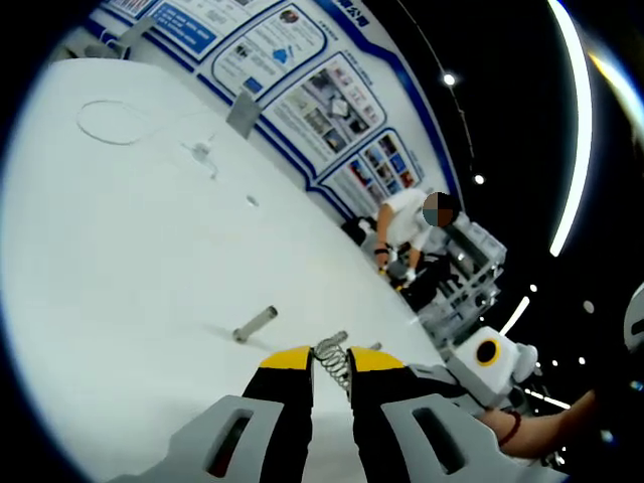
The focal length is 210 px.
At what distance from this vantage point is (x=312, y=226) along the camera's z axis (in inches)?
30.52

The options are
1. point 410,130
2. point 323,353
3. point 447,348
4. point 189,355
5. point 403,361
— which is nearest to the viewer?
point 323,353

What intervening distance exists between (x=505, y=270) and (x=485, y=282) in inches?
71.01

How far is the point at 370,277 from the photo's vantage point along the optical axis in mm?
1074

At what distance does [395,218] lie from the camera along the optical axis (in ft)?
5.05

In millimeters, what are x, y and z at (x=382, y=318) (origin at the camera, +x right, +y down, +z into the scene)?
(194, 254, 711)

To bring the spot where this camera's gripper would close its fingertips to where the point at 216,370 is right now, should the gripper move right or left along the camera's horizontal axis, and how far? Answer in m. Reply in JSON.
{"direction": "left", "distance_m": 0.101}

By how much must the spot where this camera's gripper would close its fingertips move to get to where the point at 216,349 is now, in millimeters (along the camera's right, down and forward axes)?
(-107, 37, 46)

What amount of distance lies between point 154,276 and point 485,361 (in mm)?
319

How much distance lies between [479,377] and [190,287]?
0.971 feet

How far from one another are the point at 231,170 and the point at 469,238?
2.58 meters

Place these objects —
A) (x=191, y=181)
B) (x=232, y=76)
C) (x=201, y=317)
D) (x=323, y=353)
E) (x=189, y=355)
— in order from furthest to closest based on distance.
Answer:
1. (x=232, y=76)
2. (x=191, y=181)
3. (x=201, y=317)
4. (x=189, y=355)
5. (x=323, y=353)

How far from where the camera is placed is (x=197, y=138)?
0.41 metres

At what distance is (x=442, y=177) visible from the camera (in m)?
2.75

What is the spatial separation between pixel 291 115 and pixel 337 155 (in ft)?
2.22

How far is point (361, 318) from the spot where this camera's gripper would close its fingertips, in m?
0.45

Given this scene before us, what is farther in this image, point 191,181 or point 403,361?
point 403,361

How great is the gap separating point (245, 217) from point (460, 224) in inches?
110.38

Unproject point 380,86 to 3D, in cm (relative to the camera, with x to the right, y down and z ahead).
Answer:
(56.2, -171.9, 175.5)

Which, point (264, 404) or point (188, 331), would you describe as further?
point (188, 331)

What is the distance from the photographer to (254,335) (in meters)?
0.22

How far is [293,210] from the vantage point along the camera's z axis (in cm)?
69.9

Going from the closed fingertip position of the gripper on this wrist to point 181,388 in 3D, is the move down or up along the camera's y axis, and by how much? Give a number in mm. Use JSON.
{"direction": "down", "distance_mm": 48}

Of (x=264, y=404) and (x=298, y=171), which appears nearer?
(x=264, y=404)

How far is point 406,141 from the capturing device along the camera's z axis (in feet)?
7.39

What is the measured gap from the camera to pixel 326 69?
153.9 centimetres

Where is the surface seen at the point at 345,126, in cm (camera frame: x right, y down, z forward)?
(18.2, -126.6, 198.2)
